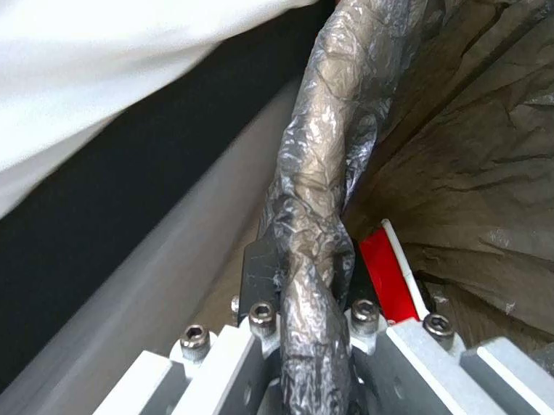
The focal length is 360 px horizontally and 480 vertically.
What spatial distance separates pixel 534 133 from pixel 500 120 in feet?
0.063

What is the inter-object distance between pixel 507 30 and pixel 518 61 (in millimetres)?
19

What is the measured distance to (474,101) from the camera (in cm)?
20.5

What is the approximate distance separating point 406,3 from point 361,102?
0.032 metres

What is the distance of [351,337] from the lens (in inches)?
3.72

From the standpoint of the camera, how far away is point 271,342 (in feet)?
0.312

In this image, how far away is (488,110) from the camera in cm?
20.5

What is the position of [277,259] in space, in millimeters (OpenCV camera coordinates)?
(0, 13, 118)

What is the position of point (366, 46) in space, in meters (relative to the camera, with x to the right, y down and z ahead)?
(0.030, -0.041, 0.119)

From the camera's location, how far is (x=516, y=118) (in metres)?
0.203

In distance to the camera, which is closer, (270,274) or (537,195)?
(270,274)

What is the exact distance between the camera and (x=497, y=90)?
198 mm

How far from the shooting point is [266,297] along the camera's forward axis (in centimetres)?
10.7

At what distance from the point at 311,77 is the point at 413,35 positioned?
47 millimetres

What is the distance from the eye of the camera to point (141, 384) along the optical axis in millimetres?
78

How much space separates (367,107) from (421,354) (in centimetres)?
7.2

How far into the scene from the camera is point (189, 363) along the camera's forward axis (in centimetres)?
9.0

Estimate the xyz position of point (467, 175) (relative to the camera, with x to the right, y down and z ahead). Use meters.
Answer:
(0.121, -0.015, 0.227)
